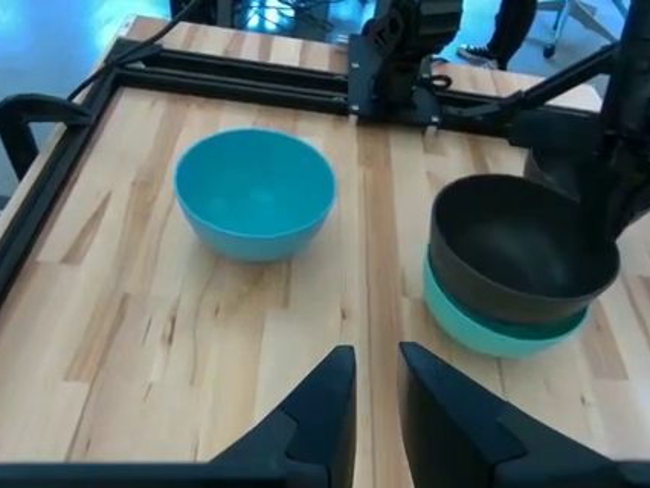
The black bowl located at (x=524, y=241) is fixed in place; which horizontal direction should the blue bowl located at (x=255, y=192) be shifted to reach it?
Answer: right
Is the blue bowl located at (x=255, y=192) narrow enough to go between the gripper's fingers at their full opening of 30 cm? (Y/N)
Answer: Y
